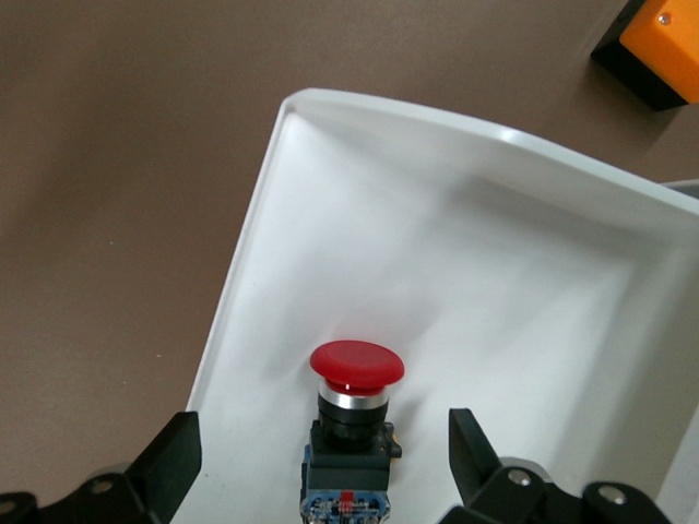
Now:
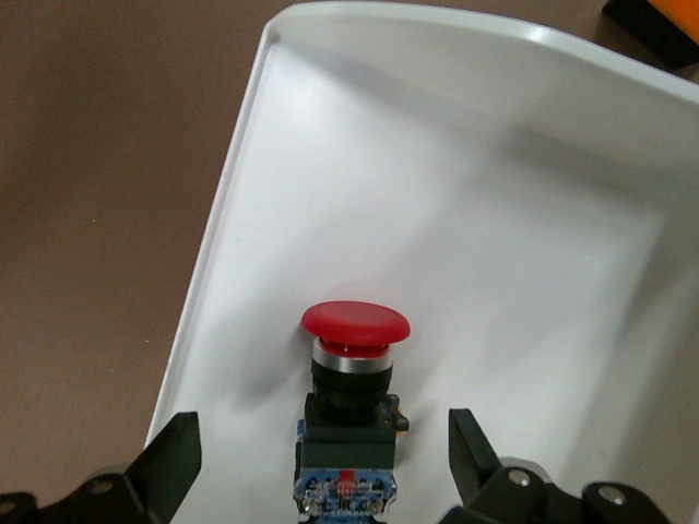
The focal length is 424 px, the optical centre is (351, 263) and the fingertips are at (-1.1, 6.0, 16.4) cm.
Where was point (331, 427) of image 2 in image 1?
[334, 454]
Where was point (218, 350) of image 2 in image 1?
[235, 381]
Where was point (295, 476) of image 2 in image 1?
[301, 495]
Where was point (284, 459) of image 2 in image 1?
[291, 478]
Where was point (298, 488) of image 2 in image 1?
[305, 506]
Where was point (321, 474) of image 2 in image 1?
[325, 494]
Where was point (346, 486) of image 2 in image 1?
[346, 505]
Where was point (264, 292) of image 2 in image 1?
[277, 331]
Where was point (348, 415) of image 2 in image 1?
[349, 444]
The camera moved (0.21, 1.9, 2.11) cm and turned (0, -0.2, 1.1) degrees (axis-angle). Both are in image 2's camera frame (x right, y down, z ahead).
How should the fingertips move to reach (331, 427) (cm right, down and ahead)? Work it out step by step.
In image 1: (334, 454)
Lens distortion: small
Corrected for the turn = (334, 454) rotated by (0, 0.2, -1.1) degrees = (339, 454)
Shift in y = 454 − 427 = 27 px
Pixels from centre = 454 − 263 = 191 px
Depth = (focal length × move down − pixels from centre × move ahead) / shift = (424 × 1.9 − 191 × 2.11) / 27 = (805.6 − 403.01) / 27 = 402.59 / 27 = 14.9 cm
Right of the camera = (x − centre x) × depth / focal length = (331 − 351) × 14.9 / 424 = -0.7 cm
Down from the camera = (y − centre y) × depth / focal length = (427 − 263) × 14.9 / 424 = 5.8 cm
From the fingertips = (right, down, depth) − fingertips = (-0.7, 5.8, 14.9) − (-1.1, 6.0, 16.4) = (0.4, -0.2, -1.5) cm
Between the fingers? yes
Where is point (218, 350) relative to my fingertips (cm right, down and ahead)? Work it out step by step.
In image 1: (235, 381)
Lens distortion: small
Corrected for the turn = (235, 381) rotated by (0, 0.2, -1.1) degrees = (239, 383)
Shift in y = 383 − 350 = 33 px
Pixels from centre = 383 − 263 = 120 px
Depth = (focal length × move down − pixels from centre × move ahead) / shift = (424 × 1.9 − 120 × 2.11) / 33 = (805.6 − 253.2) / 33 = 552.4 / 33 = 16.7 cm
Right of the camera = (x − centre x) × depth / focal length = (218 − 351) × 16.7 / 424 = -5.2 cm
Down from the camera = (y − centre y) × depth / focal length = (350 − 263) × 16.7 / 424 = 3.4 cm
From the fingertips = (right, down, depth) − fingertips = (-5.2, 3.4, 16.7) − (-1.1, 6.0, 16.4) = (-4.1, -2.6, 0.3) cm
Between the fingers? no
